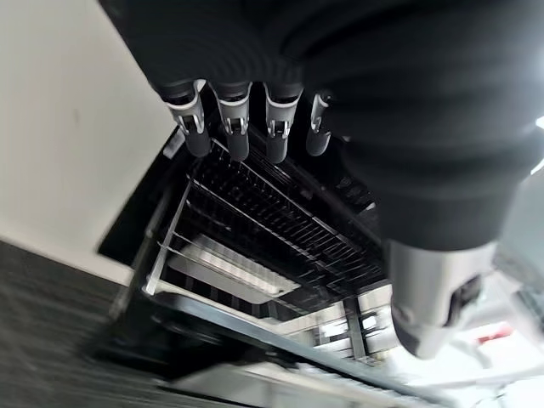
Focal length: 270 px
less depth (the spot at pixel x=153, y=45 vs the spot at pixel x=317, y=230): The spot at pixel x=153, y=45
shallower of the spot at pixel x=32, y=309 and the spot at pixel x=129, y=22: The spot at pixel x=129, y=22
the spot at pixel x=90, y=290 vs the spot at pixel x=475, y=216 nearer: The spot at pixel x=475, y=216
